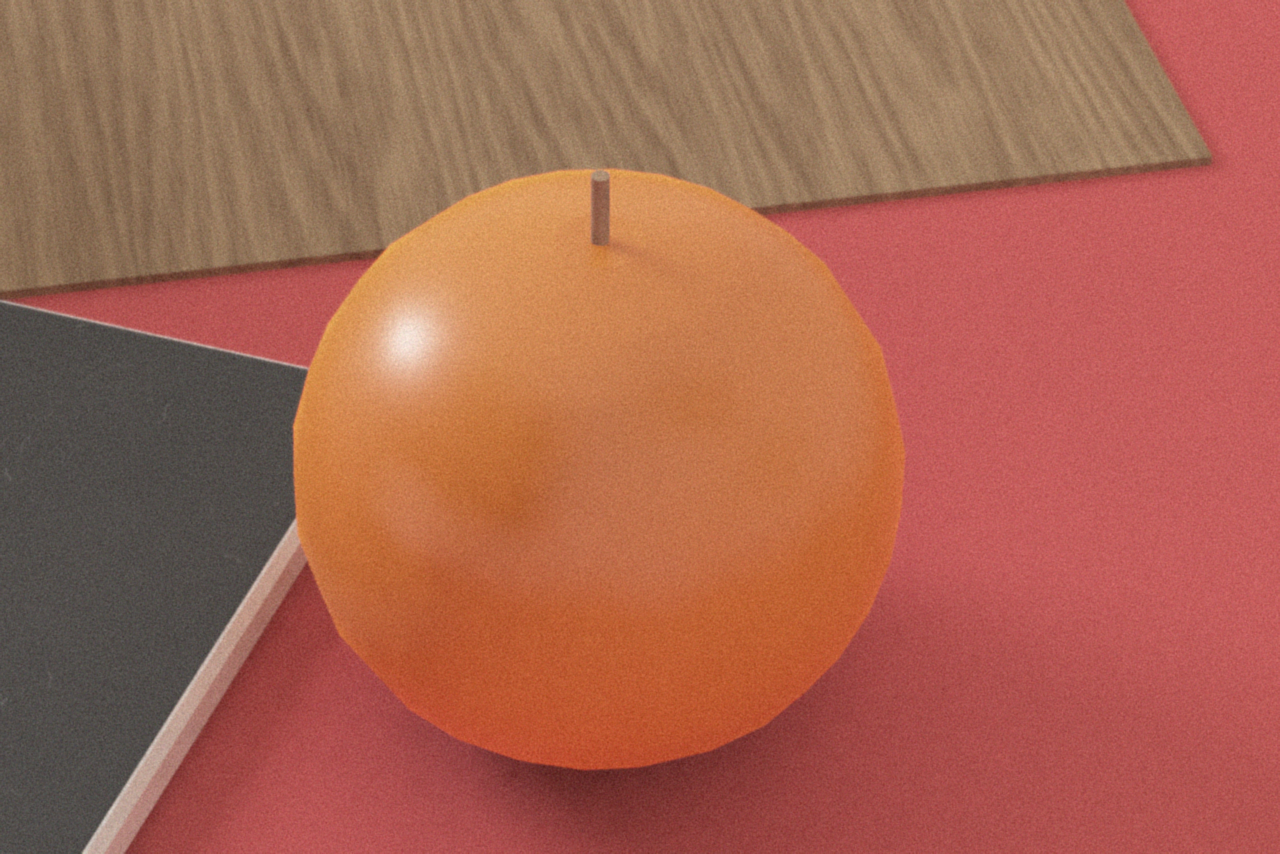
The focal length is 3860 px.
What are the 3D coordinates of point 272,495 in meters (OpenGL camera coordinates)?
(-0.054, -0.010, -0.562)

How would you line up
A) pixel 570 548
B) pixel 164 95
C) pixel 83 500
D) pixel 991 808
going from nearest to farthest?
pixel 570 548, pixel 991 808, pixel 83 500, pixel 164 95

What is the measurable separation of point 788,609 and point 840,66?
192 mm

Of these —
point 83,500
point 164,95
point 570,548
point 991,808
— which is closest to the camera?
point 570,548

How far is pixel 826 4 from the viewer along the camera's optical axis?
26.78 inches

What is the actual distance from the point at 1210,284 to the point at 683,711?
0.161 meters

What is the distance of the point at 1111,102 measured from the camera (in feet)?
2.155

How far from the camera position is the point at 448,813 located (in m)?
0.523

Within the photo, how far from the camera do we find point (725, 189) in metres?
0.635

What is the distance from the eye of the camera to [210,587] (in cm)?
54.6

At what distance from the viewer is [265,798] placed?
525 mm

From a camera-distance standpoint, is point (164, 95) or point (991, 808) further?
point (164, 95)

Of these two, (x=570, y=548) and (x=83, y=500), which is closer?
(x=570, y=548)

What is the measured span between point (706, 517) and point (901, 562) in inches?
3.45

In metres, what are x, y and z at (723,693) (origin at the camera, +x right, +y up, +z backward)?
(0.011, -0.034, -0.496)

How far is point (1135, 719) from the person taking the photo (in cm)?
53.9

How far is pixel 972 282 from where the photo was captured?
619 mm

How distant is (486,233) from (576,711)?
6.3cm

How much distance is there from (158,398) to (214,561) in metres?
0.039

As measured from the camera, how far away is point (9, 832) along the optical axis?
50.7 centimetres

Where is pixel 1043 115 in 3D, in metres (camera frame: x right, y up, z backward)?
(0.068, 0.053, -0.654)

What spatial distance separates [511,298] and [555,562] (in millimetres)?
35

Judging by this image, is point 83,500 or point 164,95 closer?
point 83,500
